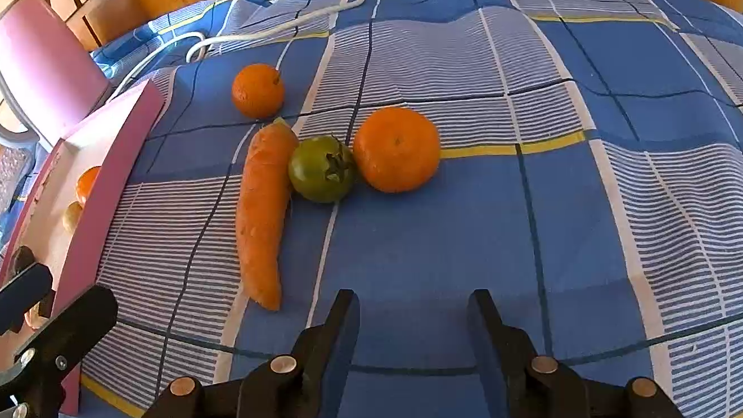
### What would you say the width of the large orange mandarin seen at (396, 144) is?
3.8 centimetres

